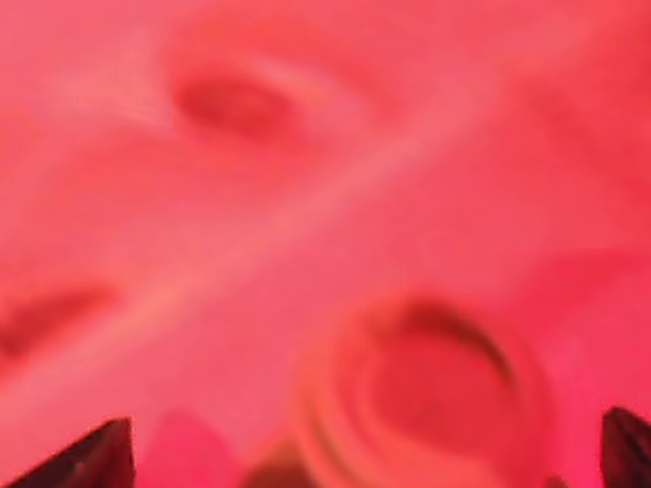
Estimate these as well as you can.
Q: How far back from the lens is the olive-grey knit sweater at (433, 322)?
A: Not found
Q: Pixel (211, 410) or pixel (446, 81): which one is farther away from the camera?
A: Pixel (446, 81)
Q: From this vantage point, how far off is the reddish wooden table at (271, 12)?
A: 19.8 cm
